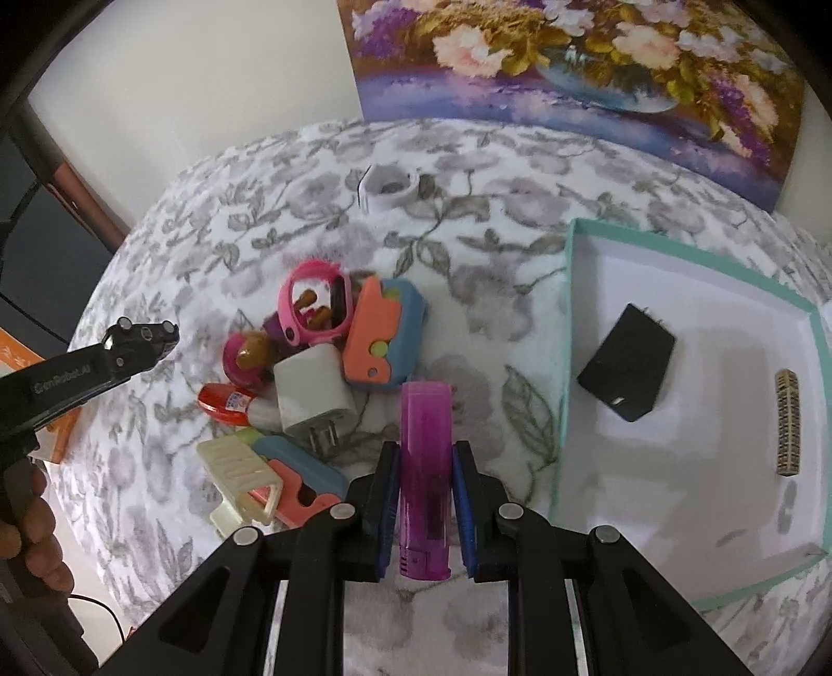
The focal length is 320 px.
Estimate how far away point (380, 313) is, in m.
0.185
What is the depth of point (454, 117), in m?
0.304
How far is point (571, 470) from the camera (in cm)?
15.0
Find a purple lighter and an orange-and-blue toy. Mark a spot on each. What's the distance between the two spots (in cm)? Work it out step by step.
Purple lighter: pixel (426, 402), depth: about 12.1 cm
Orange-and-blue toy: pixel (385, 332), depth: about 18.0 cm
Difference across the image: about 4.0 cm
Depth difference = 18.0 - 12.1 = 5.9 cm
Total distance = sqrt(difference across the image^2 + depth difference^2) = sqrt(4.0^2 + 5.9^2) = 7.1 cm
